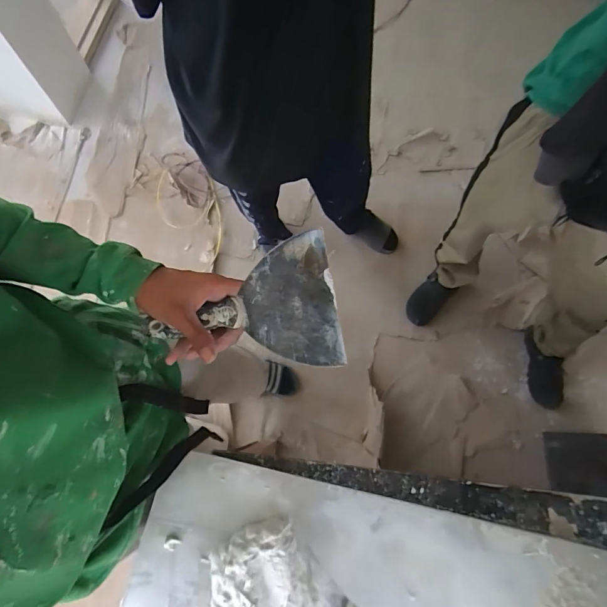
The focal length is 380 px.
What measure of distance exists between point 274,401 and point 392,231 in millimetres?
773

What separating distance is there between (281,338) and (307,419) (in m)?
0.960

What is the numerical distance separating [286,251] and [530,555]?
492 mm

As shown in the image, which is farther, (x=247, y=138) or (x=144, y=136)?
(x=144, y=136)

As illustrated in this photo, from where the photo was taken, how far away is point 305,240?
40.9 cm

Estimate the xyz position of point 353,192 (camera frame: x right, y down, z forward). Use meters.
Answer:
(0.140, -0.309, 1.060)

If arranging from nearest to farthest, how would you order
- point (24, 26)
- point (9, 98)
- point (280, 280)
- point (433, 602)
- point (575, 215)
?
point (280, 280) → point (433, 602) → point (575, 215) → point (24, 26) → point (9, 98)

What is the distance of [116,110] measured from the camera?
5.336 feet

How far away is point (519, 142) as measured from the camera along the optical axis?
684 mm

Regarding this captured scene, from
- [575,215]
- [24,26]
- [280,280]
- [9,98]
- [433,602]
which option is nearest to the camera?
[280,280]

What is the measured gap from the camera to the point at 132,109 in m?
1.634

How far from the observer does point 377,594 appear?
475 mm

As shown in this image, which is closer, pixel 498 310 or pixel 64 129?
pixel 498 310

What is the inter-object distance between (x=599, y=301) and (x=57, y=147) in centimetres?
200.5

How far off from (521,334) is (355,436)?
0.704 meters

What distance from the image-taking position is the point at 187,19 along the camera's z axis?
1.750ft

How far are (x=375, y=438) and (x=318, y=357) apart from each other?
961 mm

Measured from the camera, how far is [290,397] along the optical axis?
4.294ft

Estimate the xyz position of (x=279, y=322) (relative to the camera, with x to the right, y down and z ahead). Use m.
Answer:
(-0.026, 0.020, 0.405)

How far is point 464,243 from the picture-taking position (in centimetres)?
101.0

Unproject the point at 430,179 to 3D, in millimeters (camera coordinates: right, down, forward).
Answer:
(522, -512, 1569)

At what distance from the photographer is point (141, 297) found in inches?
15.03

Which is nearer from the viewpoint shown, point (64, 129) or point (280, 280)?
point (280, 280)
